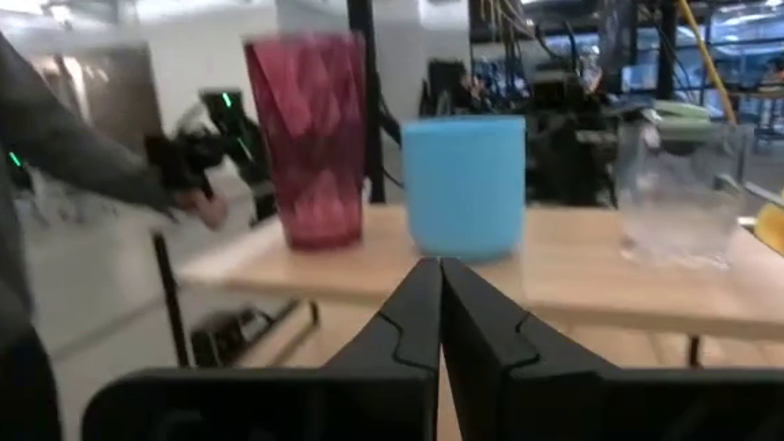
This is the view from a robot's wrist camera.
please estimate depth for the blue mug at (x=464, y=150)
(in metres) 0.263 m
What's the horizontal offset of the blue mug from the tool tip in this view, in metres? 0.025 m right
